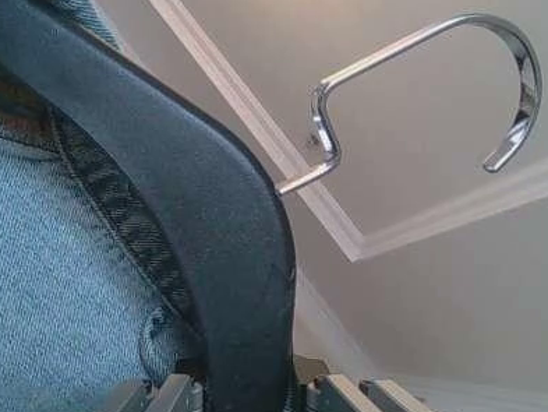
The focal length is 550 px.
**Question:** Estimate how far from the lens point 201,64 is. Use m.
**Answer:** roughly 3.346 meters

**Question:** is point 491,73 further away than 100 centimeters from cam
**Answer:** yes

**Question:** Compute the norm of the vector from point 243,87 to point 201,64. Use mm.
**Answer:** roughly 289 millimeters

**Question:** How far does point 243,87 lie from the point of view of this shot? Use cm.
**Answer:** roughly 335.6 centimeters

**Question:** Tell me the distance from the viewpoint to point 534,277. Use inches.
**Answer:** roughly 85.0 inches

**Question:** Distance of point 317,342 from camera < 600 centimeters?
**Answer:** yes

